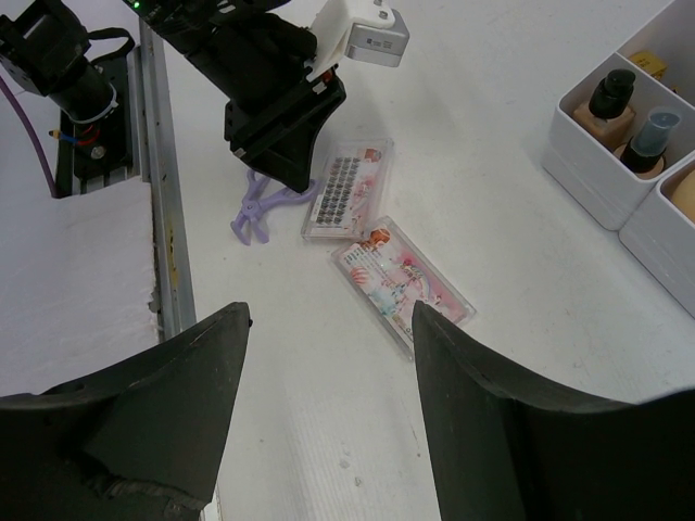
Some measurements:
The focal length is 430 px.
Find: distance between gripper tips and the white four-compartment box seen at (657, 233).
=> 26.6 cm
